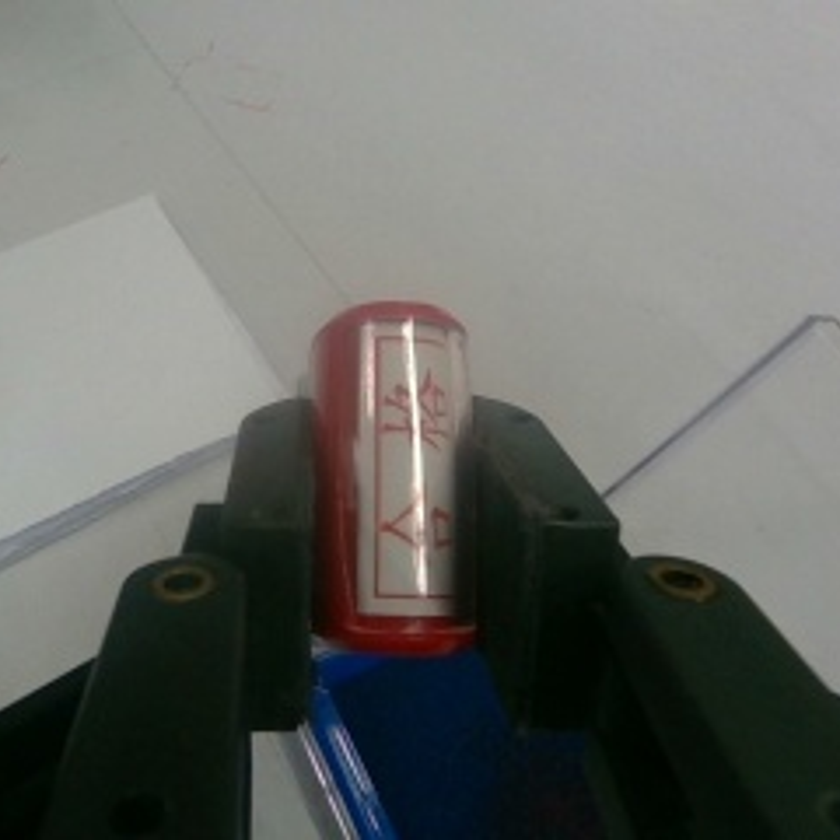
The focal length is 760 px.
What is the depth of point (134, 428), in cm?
22.7
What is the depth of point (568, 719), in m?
0.077
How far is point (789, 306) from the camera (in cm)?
26.3
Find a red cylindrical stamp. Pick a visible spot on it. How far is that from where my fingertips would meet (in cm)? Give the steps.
Where the fingertips would meet: pixel (377, 463), depth ≈ 11.2 cm
Red cylindrical stamp: pixel (393, 400), depth ≈ 9.5 cm
Ahead = object depth − fingertip depth = 9.5 − 11.2 = -1.7 cm
Right of the fingertips ≈ 0.1 cm
Down from the fingertips ≈ -0.9 cm
Total distance = √(ahead² + right² + down²) = √((-1.7)² + 0.1² + (-0.9)²) = 1.9 cm
